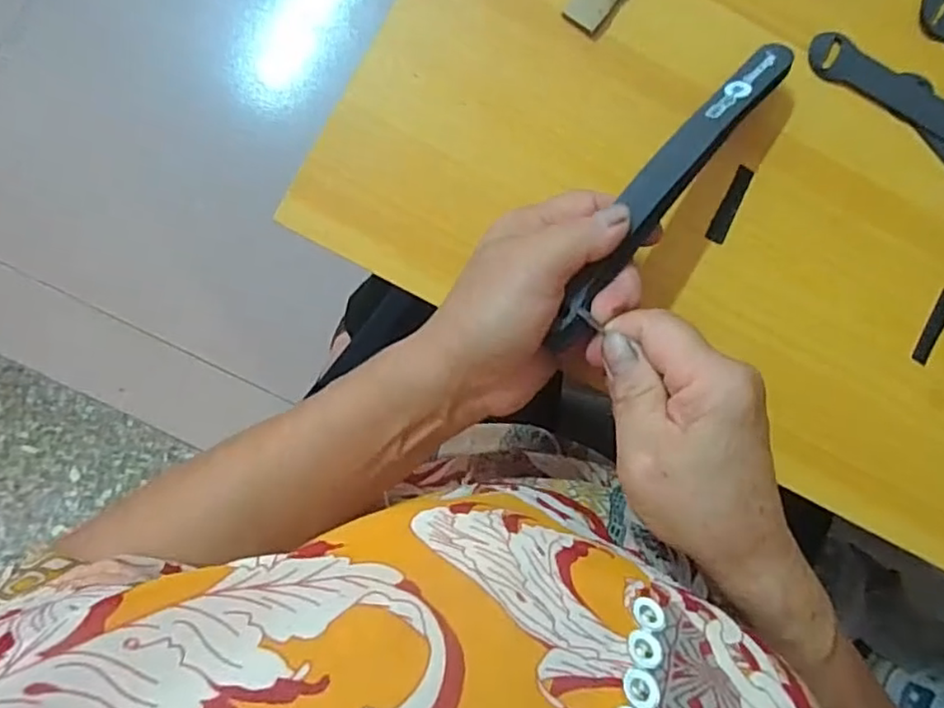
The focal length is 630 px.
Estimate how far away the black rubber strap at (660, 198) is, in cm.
29.5
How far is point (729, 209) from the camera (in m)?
0.341
